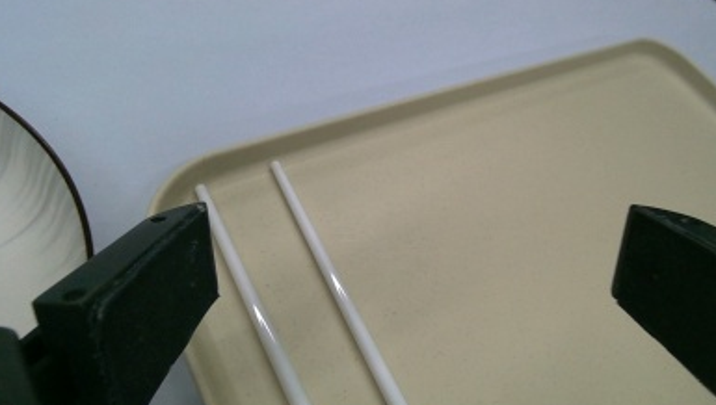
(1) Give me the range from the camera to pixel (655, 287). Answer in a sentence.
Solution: Pixel (655, 287) lies at roughly 7.7 cm from the camera.
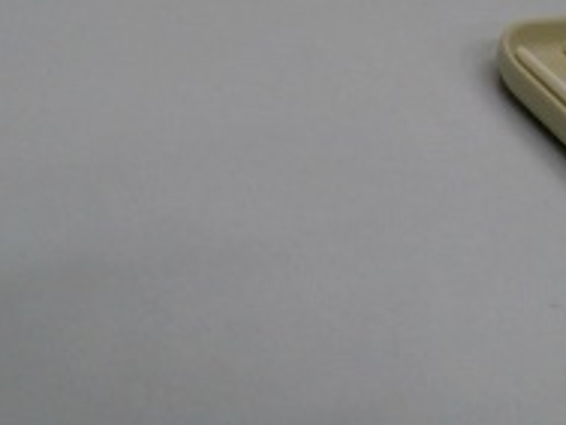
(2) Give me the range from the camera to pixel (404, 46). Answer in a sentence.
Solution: Pixel (404, 46) lies at roughly 27.8 cm from the camera.
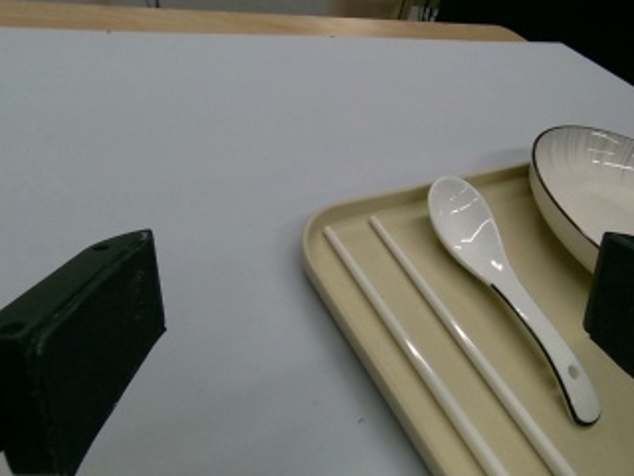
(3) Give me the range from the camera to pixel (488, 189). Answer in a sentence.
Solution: Pixel (488, 189) lies at roughly 28.2 cm from the camera.
